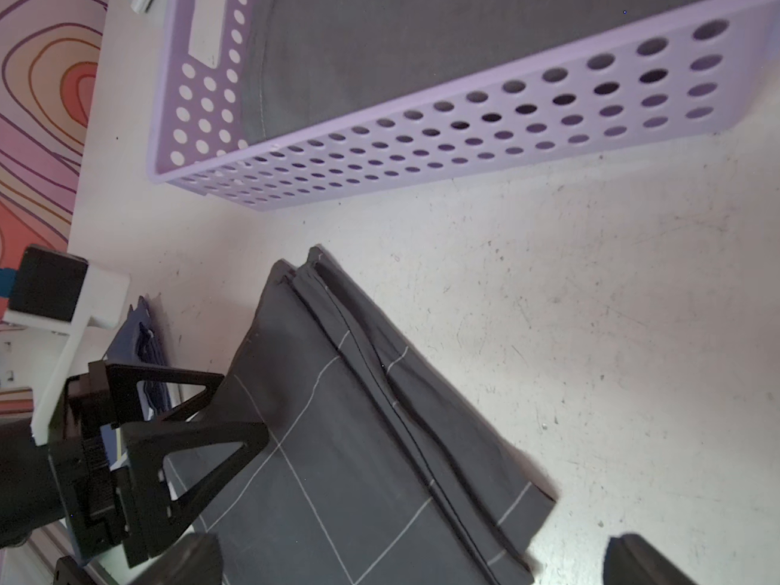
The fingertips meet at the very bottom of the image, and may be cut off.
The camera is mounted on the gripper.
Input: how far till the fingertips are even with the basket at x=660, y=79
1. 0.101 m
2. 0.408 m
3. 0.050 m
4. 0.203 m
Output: 1
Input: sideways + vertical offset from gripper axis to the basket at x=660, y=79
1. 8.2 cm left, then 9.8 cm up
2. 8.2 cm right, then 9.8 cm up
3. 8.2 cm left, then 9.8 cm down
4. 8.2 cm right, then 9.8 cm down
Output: 2
